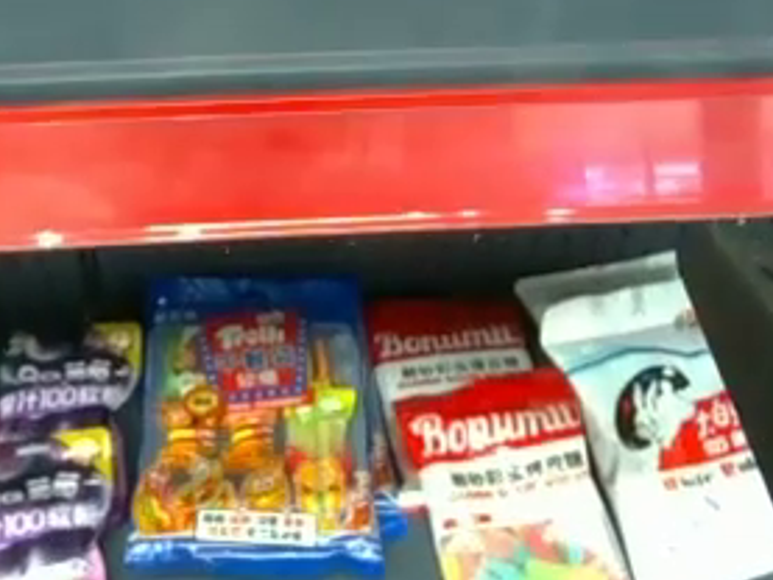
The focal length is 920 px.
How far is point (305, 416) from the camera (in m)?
0.618
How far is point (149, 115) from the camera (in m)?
0.246
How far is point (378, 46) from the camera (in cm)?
25.6
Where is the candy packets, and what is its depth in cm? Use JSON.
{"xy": [274, 433], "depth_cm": 60.9}
